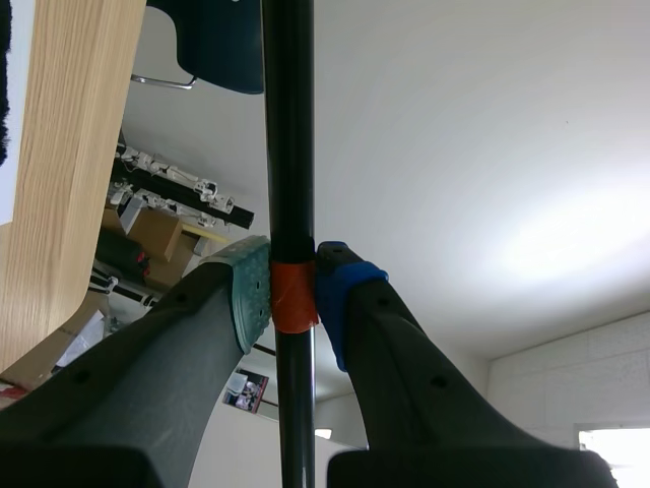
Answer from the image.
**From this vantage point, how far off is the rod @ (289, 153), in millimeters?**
About 105 millimeters.

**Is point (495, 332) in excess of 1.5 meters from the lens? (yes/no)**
yes

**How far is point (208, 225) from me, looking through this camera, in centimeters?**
Roughly 192.5 centimeters from the viewpoint.

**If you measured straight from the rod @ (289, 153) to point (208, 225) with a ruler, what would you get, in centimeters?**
I'd say 191.2 centimeters.

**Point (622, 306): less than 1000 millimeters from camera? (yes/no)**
no

